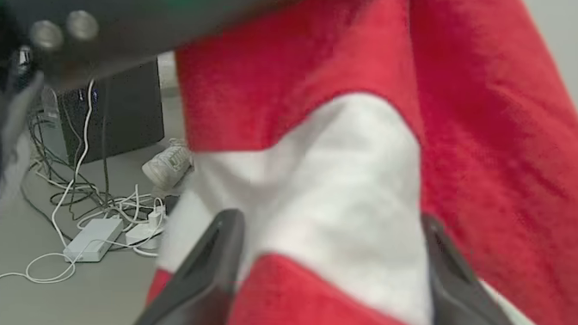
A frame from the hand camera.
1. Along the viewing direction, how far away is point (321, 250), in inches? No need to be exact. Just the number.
3
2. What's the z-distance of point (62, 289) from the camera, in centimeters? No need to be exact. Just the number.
102
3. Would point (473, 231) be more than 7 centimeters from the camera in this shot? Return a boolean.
True
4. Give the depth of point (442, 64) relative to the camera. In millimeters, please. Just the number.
97
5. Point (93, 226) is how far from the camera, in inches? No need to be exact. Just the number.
50
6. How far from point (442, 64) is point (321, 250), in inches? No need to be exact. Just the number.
2
